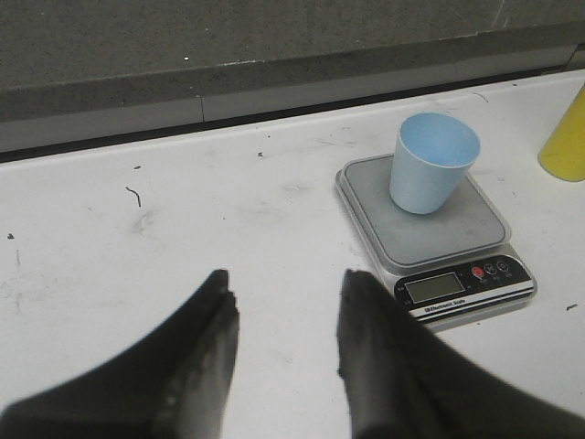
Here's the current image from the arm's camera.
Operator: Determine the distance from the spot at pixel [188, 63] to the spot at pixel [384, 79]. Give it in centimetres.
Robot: 26.5 cm
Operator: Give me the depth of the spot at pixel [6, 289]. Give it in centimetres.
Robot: 41.9 cm
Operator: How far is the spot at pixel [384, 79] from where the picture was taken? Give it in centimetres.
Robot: 61.5 cm
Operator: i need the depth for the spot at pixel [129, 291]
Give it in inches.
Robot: 16.8 in
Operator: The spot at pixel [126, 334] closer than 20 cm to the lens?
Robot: no
